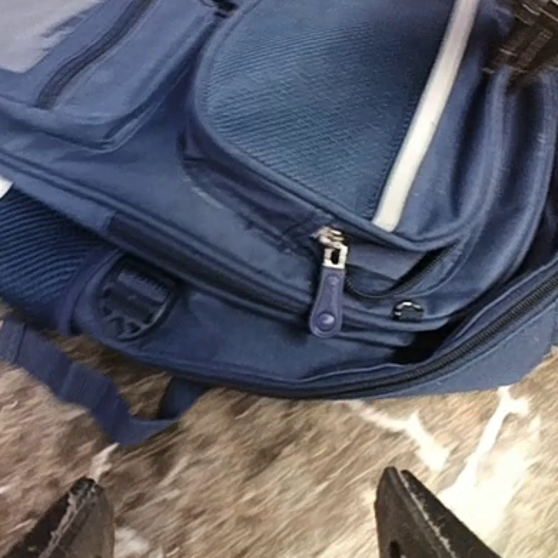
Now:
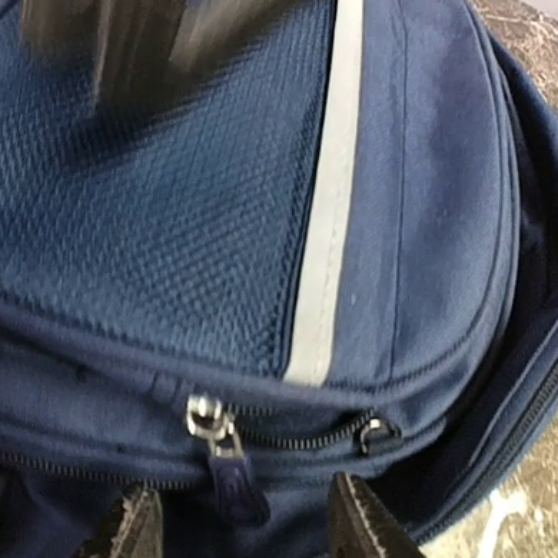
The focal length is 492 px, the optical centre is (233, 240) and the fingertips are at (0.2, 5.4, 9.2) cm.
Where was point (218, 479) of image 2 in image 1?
[323, 283]
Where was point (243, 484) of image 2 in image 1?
[337, 291]
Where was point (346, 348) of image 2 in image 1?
[407, 217]
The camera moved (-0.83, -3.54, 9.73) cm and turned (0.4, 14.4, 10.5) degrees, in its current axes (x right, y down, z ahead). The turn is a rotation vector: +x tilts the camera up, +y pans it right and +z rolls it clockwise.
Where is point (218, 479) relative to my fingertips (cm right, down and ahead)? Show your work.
In image 1: (323, 283)
Lens distortion: too large to triangulate
Depth ≈ 10.4 cm
Right of the camera ≈ -0.3 cm
Down from the camera ≈ 5.5 cm
Offset = (right, down, depth) − fingertips = (-0.3, 5.5, 10.4) − (0.2, 5.4, 9.2) = (-0.5, 0.1, 1.2) cm
Would the fingertips close on that exact spot? maybe
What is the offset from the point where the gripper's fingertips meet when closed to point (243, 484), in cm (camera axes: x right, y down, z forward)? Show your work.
In image 1: (337, 291)
Lens distortion: too large to triangulate
Depth ≈ 10.4 cm
Right of the camera ≈ 0.2 cm
Down from the camera ≈ 5.6 cm
Offset = (right, down, depth) − fingertips = (0.2, 5.6, 10.4) − (0.2, 5.4, 9.2) = (0.0, 0.2, 1.2) cm
Would the fingertips close on that exact spot? maybe
